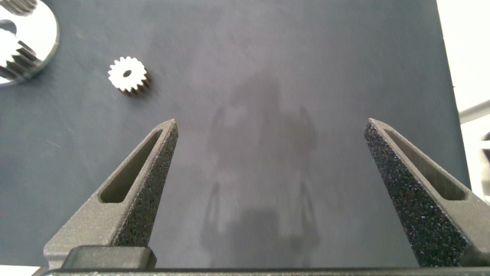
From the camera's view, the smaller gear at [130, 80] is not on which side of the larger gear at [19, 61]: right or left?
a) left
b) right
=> a) left
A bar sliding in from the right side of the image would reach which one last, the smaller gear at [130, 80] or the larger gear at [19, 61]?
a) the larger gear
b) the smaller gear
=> a) the larger gear
